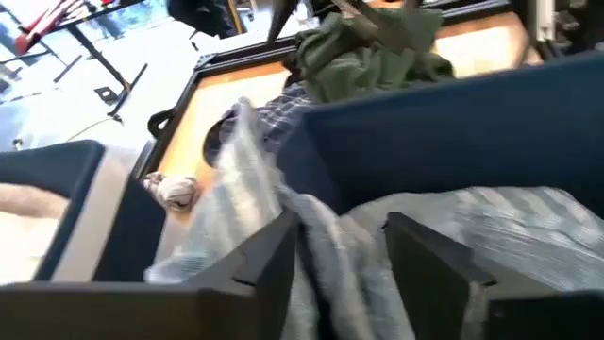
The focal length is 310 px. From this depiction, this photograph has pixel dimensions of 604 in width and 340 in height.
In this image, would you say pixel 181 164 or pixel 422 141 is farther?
pixel 181 164

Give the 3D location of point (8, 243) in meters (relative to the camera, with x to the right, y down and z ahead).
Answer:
(-0.275, 0.066, 0.281)

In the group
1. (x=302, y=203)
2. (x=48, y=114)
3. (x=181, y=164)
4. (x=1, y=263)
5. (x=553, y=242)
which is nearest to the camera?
(x=302, y=203)

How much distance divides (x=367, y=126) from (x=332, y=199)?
0.07 metres

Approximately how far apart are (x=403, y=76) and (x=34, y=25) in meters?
3.06

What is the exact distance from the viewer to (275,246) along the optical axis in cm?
7.7

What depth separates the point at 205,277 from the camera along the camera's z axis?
64 millimetres

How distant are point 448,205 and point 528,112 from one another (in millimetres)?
74

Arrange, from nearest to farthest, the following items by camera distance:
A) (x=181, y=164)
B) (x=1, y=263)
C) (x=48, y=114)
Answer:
(x=1, y=263) < (x=181, y=164) < (x=48, y=114)

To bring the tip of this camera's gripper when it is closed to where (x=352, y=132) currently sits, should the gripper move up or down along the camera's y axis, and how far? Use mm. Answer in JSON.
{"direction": "up", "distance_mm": 45}

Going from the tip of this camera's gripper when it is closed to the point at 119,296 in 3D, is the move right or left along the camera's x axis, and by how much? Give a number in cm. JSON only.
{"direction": "left", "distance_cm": 3.3}

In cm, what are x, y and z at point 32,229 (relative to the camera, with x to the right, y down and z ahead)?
(-26.4, 5.5, 29.3)

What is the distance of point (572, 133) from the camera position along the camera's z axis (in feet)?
0.57

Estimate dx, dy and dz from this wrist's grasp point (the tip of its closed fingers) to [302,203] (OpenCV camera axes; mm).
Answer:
(-11, -7, 4)

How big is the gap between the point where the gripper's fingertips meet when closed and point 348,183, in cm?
13.3

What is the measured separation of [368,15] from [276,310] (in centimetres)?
29.7

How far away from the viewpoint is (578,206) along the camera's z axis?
7.57 inches

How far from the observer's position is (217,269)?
67 mm

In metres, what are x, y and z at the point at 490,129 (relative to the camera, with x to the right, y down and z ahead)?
(0.112, -0.025, 0.183)

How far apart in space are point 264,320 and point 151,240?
0.27 m

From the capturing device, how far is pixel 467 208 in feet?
0.67

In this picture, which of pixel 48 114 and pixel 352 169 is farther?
pixel 48 114

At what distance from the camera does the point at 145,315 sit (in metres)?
0.04

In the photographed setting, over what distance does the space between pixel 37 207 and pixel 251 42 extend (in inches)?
26.15

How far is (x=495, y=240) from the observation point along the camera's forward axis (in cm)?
19.1

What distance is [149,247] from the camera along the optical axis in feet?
0.94

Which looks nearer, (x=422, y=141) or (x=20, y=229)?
(x=422, y=141)
